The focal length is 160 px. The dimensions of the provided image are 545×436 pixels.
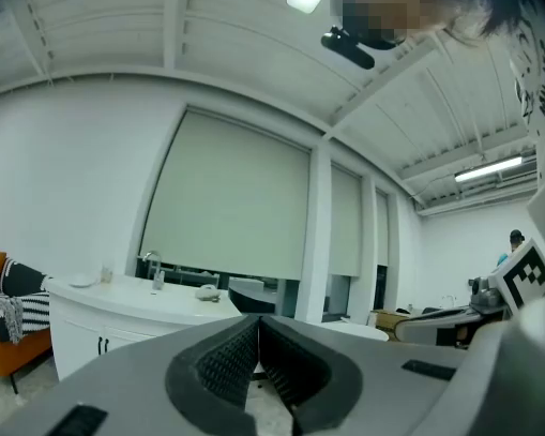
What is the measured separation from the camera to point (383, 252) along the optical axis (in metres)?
2.434

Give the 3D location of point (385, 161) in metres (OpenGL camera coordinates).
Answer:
(1.856, 0.957, -2.357)

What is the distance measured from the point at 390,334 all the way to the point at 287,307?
1229 millimetres

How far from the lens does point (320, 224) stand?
166.3 cm

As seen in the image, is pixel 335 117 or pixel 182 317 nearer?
pixel 182 317

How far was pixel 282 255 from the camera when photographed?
1.561 metres

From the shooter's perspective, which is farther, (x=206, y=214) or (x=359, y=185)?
(x=359, y=185)

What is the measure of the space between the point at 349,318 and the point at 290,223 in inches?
63.86

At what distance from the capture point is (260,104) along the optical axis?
1.645m

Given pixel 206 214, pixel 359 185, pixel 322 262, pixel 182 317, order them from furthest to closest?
pixel 359 185, pixel 322 262, pixel 206 214, pixel 182 317

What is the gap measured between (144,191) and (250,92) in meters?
1.383

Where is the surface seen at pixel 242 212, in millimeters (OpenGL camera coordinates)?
(-275, 52, -1472)

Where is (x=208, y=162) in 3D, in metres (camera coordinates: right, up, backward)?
(-0.595, 0.538, -1.428)

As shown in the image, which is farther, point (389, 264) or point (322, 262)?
point (389, 264)

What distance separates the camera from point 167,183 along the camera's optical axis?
4.021 feet

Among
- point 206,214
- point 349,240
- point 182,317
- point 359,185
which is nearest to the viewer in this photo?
point 182,317

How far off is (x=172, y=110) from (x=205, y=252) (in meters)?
1.336

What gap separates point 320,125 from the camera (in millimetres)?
1795

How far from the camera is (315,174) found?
6.126 feet

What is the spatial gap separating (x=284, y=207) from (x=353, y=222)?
113.3 centimetres

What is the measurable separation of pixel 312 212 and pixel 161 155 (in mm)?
1563

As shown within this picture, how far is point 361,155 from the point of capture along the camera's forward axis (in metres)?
2.274

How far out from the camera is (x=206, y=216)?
1.317m
